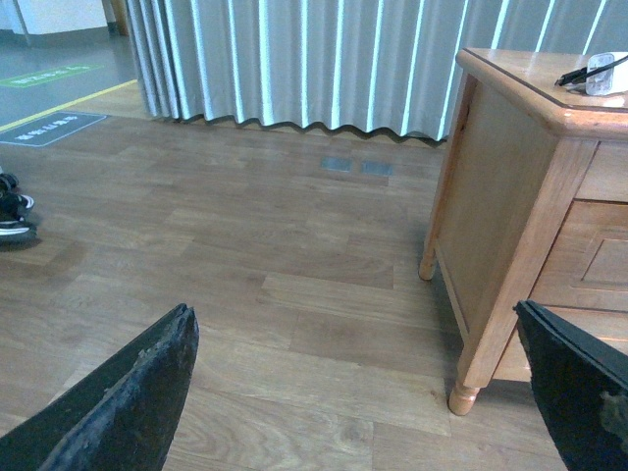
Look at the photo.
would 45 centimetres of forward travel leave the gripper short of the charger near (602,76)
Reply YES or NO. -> NO
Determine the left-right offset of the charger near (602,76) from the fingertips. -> 28.5 centimetres right
